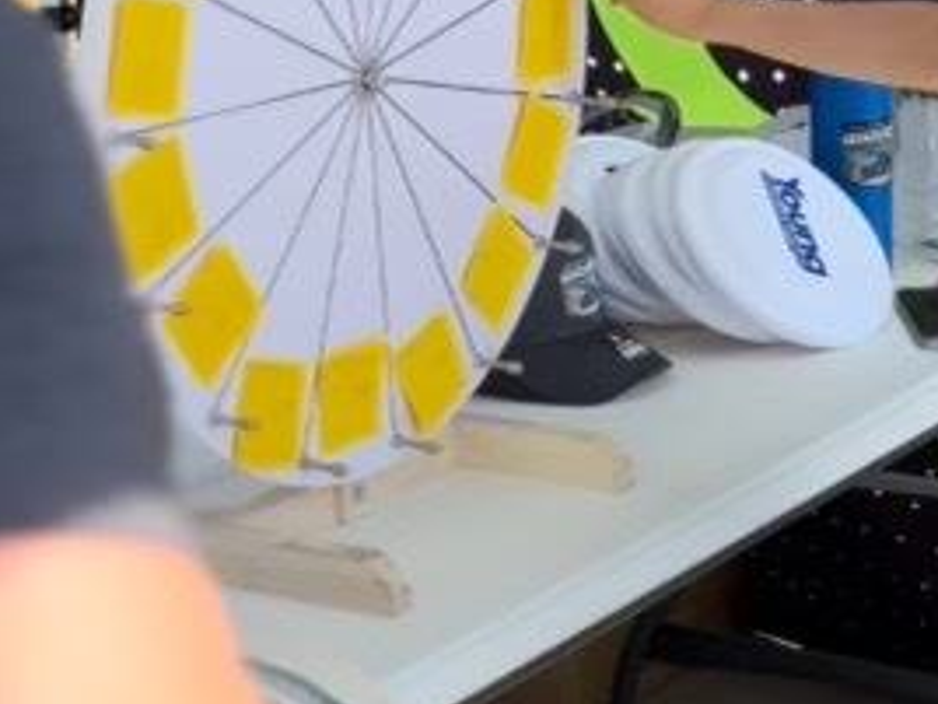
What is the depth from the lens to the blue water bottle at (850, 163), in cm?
223.6
